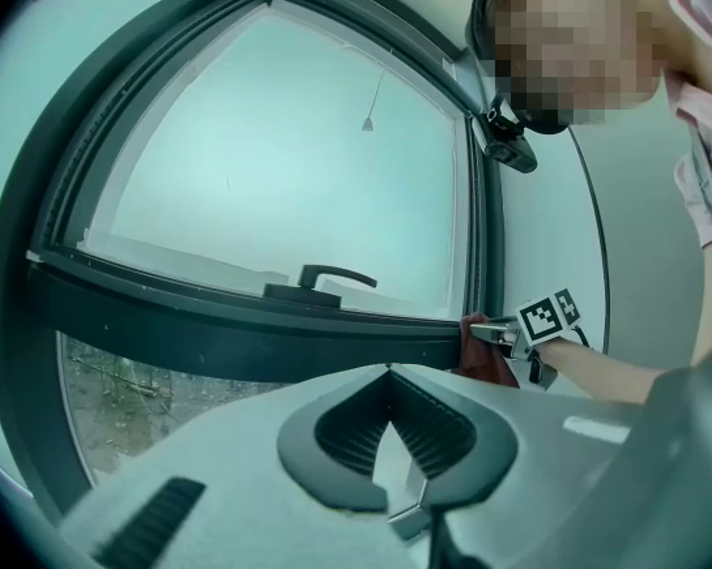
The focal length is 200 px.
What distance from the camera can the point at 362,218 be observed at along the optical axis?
424 millimetres

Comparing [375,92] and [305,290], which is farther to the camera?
[375,92]

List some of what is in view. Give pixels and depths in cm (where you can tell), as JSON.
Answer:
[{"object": "bottom bar", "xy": [221, 328], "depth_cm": 24.0}, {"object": "cloth", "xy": [485, 359], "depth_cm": 33.6}, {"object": "black window handle", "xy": [308, 276]}]

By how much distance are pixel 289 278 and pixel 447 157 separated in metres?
0.67

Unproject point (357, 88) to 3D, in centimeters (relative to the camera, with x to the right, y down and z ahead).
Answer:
(-1.4, -57.2, 42.5)

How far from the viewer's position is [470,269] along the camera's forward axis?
46.0 cm

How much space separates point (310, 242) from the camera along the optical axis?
0.37m

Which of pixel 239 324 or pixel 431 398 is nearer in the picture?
pixel 431 398

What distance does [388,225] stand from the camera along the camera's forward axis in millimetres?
455

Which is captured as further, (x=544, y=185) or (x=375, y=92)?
(x=375, y=92)

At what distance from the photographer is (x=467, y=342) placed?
1.216 feet

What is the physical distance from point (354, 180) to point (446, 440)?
1.527 feet

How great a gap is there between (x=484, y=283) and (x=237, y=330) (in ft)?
1.73

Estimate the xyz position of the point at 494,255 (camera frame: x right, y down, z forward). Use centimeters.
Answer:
(37.0, -7.6, 45.0)

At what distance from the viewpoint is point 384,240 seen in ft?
1.47

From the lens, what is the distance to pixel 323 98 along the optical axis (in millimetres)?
382

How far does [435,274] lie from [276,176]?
18.00 inches

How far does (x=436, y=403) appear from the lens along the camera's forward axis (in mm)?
70
